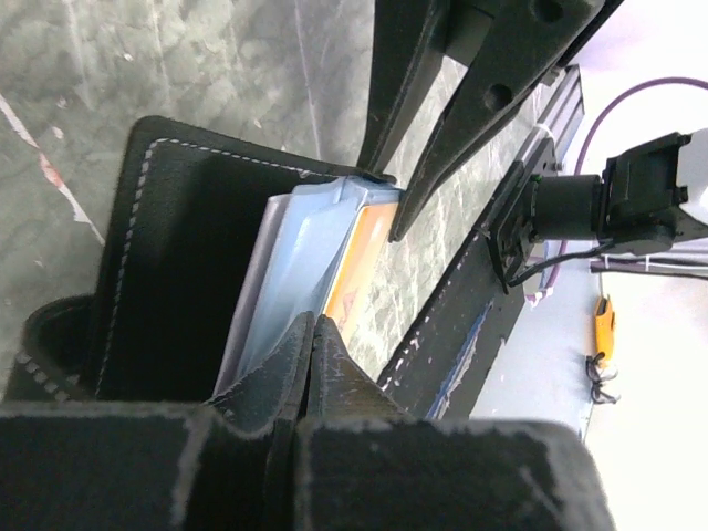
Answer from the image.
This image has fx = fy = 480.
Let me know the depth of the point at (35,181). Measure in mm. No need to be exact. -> 135 mm
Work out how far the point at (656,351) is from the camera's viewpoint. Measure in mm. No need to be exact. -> 891 mm
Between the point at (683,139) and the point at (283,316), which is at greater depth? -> The point at (683,139)
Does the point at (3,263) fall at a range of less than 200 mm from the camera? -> Yes
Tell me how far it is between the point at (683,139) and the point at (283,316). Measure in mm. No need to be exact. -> 376 mm
